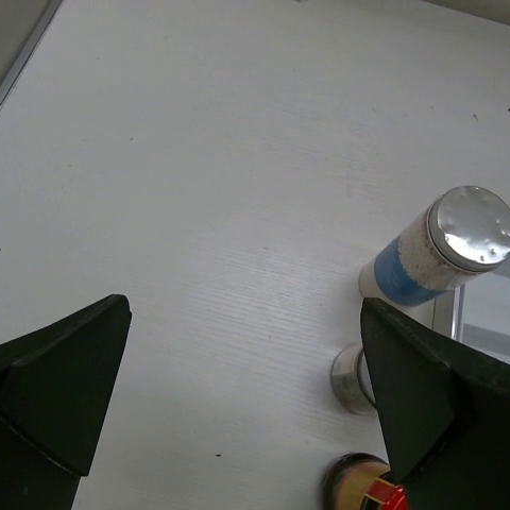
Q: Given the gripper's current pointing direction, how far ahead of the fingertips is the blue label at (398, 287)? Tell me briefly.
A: That'd be 11.4 centimetres.
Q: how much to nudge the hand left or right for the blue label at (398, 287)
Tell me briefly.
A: Maybe 11.8 centimetres to the right.
